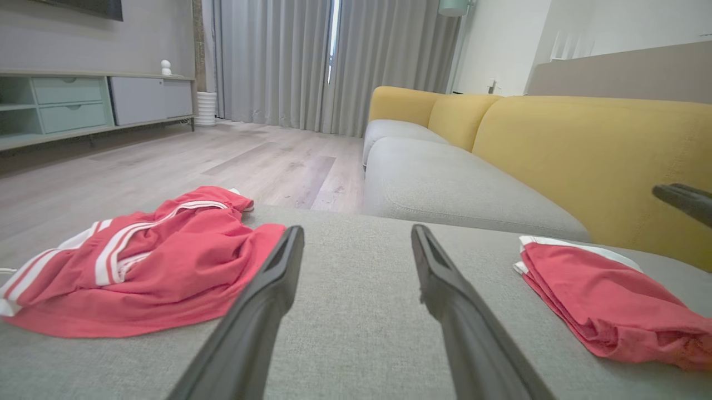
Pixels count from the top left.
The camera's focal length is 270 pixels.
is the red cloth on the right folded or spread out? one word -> folded
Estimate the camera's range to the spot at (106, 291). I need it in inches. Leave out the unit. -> 9
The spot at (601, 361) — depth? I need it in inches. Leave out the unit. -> 9
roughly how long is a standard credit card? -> about 8.6 cm
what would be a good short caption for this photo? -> gripper over red clothes on a sofa
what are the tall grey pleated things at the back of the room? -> curtains
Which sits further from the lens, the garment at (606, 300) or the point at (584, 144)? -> point at (584, 144)
